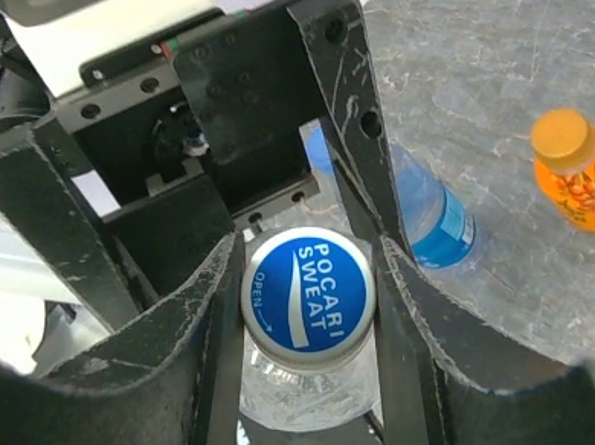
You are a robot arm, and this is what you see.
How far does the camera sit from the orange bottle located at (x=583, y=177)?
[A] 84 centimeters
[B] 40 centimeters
[B] 40 centimeters
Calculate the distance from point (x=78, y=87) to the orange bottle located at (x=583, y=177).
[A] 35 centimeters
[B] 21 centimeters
[A] 35 centimeters
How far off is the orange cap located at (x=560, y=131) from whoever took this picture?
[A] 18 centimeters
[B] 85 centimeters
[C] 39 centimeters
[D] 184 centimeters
[C] 39 centimeters
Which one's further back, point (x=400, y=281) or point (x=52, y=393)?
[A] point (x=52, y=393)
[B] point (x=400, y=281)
[B] point (x=400, y=281)
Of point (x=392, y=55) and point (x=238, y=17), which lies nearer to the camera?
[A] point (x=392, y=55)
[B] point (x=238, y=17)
[B] point (x=238, y=17)
